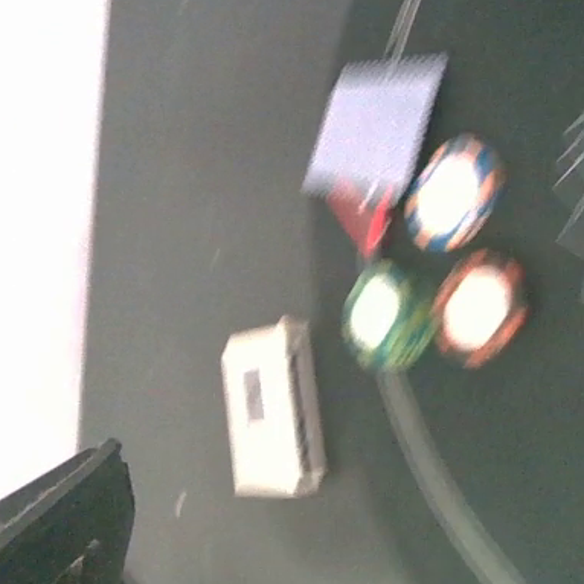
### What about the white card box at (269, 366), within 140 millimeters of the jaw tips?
no

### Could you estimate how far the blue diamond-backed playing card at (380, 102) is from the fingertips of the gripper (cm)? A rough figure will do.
24 centimeters

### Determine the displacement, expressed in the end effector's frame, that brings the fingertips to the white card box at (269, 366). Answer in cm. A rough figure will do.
5 centimeters left, 14 centimeters down, 22 centimeters forward

